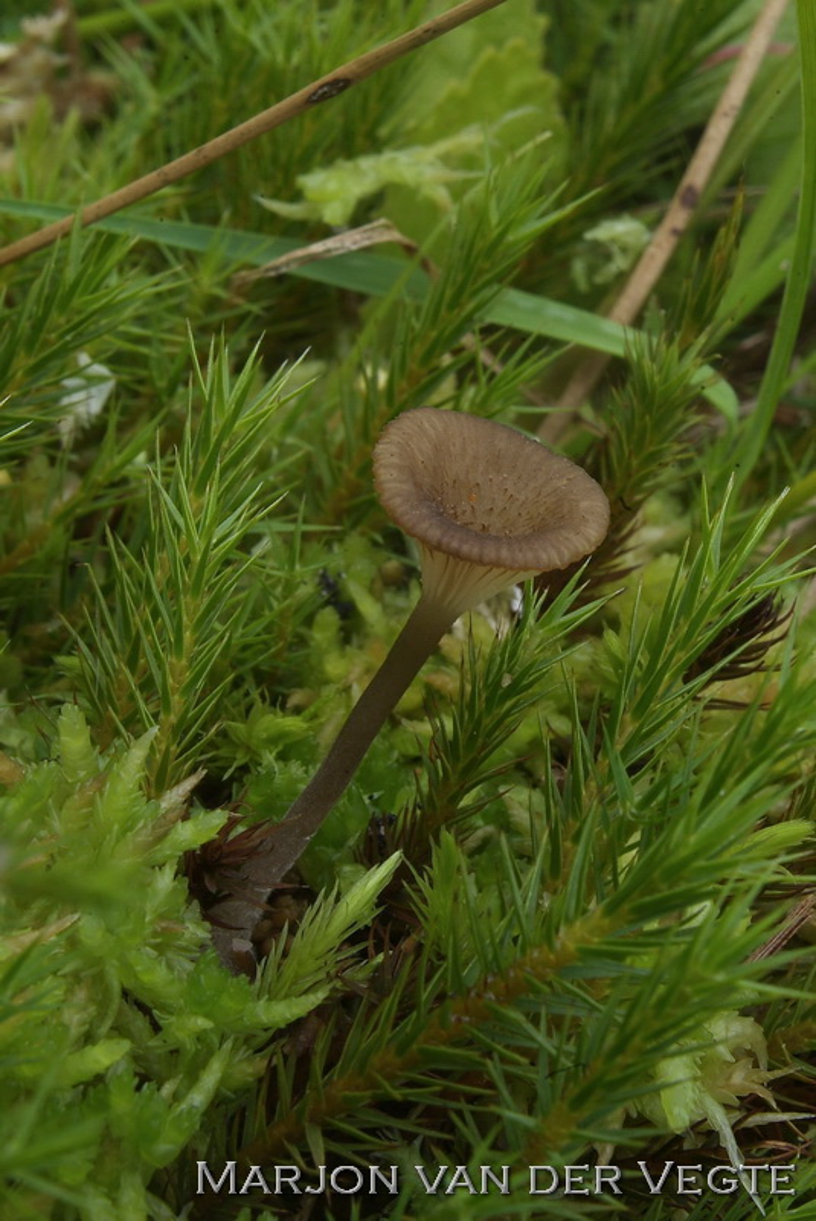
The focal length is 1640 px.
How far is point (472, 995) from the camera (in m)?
0.116
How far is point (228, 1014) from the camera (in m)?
0.119
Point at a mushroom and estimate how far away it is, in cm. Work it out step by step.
Location: (464, 563)
Edge pixels: (217, 939), (523, 435)
Apparent span = √((523 − 217)² + (939 − 435)²) = 590 px
Physical span ≈ 4.7 cm
Distance = focal length × physical span ÷ apparent span = 1640 × 4.7 ÷ 590 = 13.1 cm
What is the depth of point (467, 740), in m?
0.130
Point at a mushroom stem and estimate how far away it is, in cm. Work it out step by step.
Location: (327, 779)
Edge pixels: (220, 953), (443, 602)
Apparent span = √((443 − 220)² + (953 − 602)²) = 416 px
Physical span ≈ 3.3 cm
Distance = focal length × physical span ÷ apparent span = 1640 × 3.3 ÷ 416 = 13.0 cm
